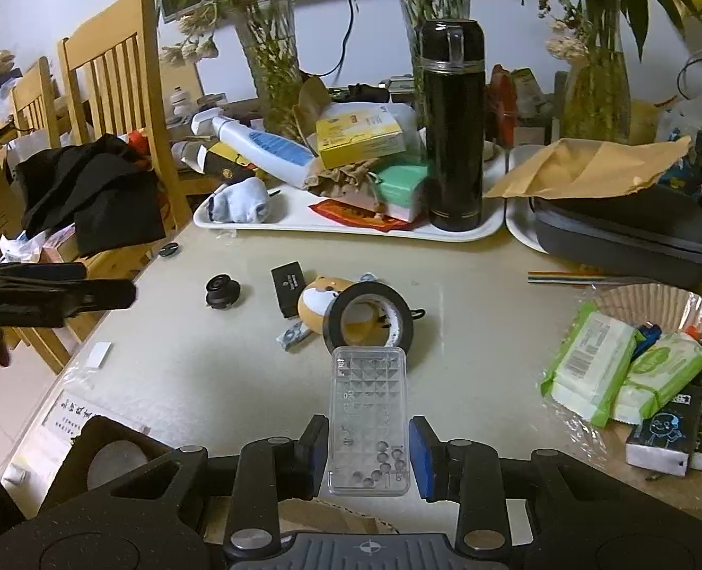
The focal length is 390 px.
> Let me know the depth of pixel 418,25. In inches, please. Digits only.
16.3
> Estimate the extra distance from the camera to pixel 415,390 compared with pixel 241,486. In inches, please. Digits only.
9.2
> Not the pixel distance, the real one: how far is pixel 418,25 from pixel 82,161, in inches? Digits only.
27.5
